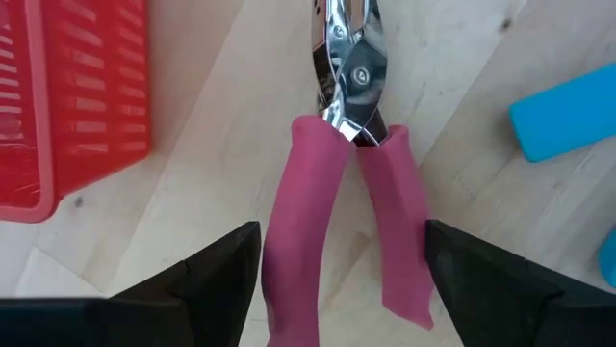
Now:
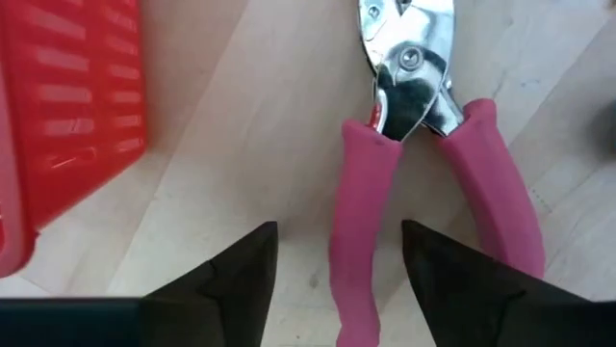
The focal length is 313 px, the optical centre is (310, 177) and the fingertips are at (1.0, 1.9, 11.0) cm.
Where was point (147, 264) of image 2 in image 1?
[150, 250]
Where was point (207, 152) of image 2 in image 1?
[197, 153]
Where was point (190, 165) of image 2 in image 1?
[184, 166]
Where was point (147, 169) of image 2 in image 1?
[150, 167]
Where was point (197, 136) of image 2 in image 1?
[190, 140]
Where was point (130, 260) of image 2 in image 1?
[135, 244]
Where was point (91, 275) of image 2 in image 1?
[104, 259]
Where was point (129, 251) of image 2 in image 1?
[134, 237]
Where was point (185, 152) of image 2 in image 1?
[180, 154]
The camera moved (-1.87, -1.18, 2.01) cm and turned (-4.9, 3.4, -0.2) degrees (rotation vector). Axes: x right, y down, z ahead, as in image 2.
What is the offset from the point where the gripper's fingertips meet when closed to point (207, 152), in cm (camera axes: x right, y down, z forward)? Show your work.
Match in image 1: (197, 153)
Lens distortion: small
Without the rotation = (197, 153) rotated by (4.9, -3.4, 0.2) degrees = (174, 124)
Parallax in x = 174 - 207 = -33 px
Pixels from centre = 174 - 310 = -136 px
Depth = (focal length * move right - pixels from centre * move ahead) / parallax = (313 * (-1.87) - (-136) * 2.01) / (-33) = (-585.31 - (-273.36)) / (-33) = -311.95 / (-33) = 9.5 cm
Right of the camera = (x - centre x) * depth / focal length = (207 - 310) * 9.5 / 313 = -3.1 cm
Down from the camera = (y - centre y) * depth / focal length = (152 - 177) * 9.5 / 313 = -0.8 cm
Offset = (right, down, depth) - fingertips = (-3.1, -0.8, 9.5) - (1.0, 1.9, 11.0) = (-4.1, -2.7, -1.5) cm
If I closed now, would that point be between the fingertips? no
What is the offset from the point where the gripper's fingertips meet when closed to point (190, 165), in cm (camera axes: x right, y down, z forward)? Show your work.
Match in image 1: (184, 166)
Lens distortion: small
Without the rotation = (184, 166) rotated by (4.9, -3.4, 0.2) degrees = (161, 138)
Parallax in x = 161 - 190 = -29 px
Pixels from centre = 161 - 310 = -149 px
Depth = (focal length * move right - pixels from centre * move ahead) / parallax = (313 * (-1.87) - (-149) * 2.01) / (-29) = (-585.31 - (-299.49)) / (-29) = -285.82 / (-29) = 9.9 cm
Right of the camera = (x - centre x) * depth / focal length = (190 - 310) * 9.9 / 313 = -3.8 cm
Down from the camera = (y - centre y) * depth / focal length = (165 - 177) * 9.9 / 313 = -0.4 cm
Offset = (right, down, depth) - fingertips = (-3.8, -0.4, 9.9) - (1.0, 1.9, 11.0) = (-4.8, -2.3, -1.1) cm
If I closed now, would that point be between the fingertips? no
